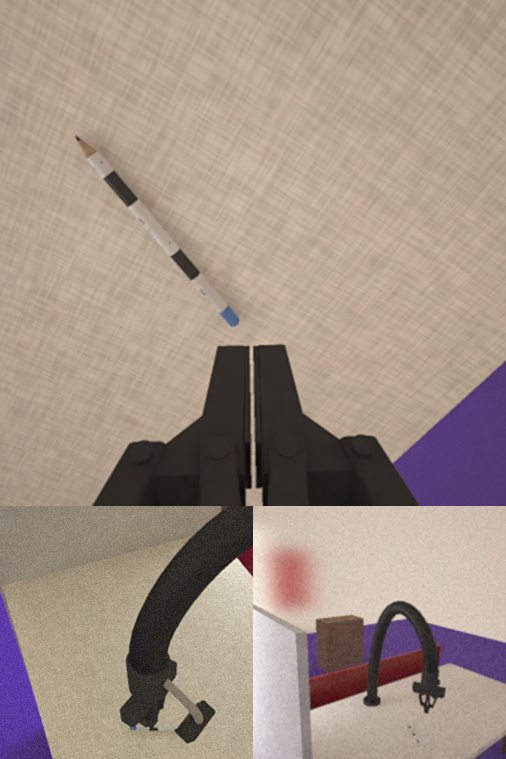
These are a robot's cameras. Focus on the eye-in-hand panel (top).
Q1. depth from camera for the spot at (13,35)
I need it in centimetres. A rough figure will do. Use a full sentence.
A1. The range from the camera to the spot at (13,35) is 17 cm.

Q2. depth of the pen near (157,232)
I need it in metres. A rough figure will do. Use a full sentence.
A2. Looking through the camera, the pen near (157,232) is about 0.20 m away.

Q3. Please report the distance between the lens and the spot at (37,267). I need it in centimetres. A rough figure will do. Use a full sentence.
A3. The estimated depth of the spot at (37,267) from the camera is 22 cm.

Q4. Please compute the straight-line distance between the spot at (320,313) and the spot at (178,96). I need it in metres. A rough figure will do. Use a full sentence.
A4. The 3D distance between the spot at (320,313) and the spot at (178,96) comes to 0.14 m.

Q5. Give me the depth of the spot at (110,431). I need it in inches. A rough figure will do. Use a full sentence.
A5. Along the camera's viewing axis, the spot at (110,431) is 11 in out.

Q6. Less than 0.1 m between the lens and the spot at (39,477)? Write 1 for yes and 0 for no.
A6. 0

